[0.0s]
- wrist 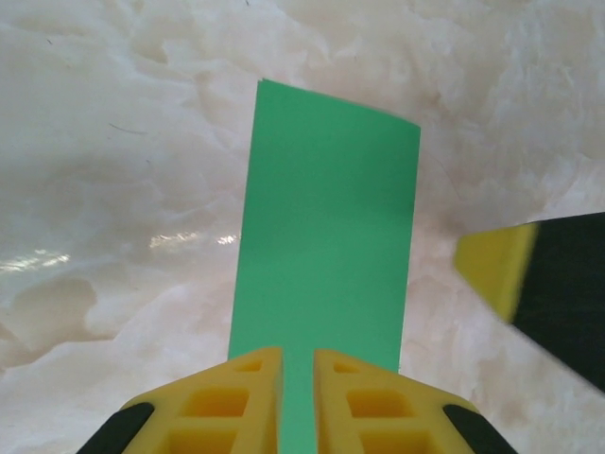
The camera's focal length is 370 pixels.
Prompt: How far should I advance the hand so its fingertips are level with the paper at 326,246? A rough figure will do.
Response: 0.09 m.

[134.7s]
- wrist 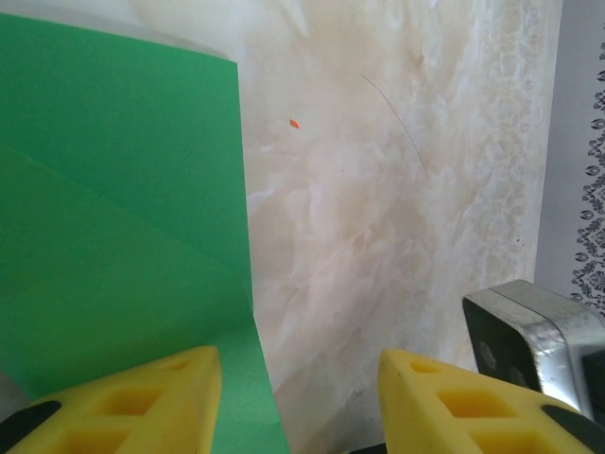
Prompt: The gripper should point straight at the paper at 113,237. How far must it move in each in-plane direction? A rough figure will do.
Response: 0.04 m left, then 0.04 m up.

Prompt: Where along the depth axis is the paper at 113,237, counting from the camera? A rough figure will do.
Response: 0.07 m.

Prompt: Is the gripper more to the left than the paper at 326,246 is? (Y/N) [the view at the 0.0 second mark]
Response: Y.

